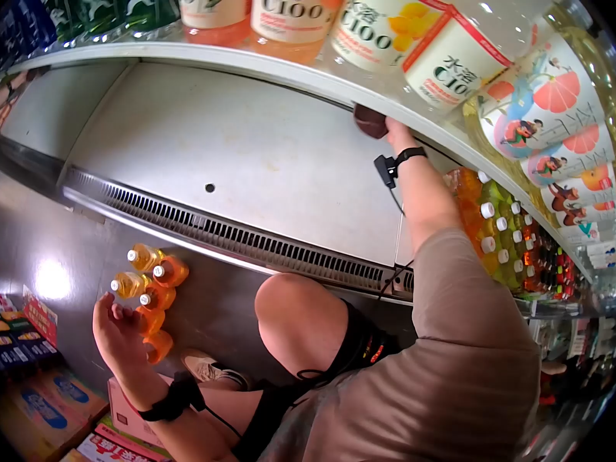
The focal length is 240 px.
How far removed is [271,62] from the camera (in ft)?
0.483

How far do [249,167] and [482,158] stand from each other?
44.7cm

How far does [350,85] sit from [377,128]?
0.396m

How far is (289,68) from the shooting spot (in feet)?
0.495

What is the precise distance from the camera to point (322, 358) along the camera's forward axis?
404 millimetres

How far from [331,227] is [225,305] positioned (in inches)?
19.83

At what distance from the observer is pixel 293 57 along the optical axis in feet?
0.513

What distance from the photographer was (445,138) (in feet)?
0.586

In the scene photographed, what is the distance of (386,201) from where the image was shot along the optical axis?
0.578 meters

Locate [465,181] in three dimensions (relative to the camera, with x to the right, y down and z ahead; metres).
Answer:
(0.372, -0.110, 0.458)

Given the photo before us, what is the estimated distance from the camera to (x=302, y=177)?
0.526m

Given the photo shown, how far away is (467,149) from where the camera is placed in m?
0.183

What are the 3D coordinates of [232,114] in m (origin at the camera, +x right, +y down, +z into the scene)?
(-0.186, -0.291, 0.519)

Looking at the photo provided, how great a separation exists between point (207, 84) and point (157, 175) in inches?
11.23

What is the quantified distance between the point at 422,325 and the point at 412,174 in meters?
0.276

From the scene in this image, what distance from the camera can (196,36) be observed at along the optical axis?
13.7 centimetres

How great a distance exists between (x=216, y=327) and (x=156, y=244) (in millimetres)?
383

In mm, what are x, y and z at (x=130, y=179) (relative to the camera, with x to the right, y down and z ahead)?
(-453, -127, 472)
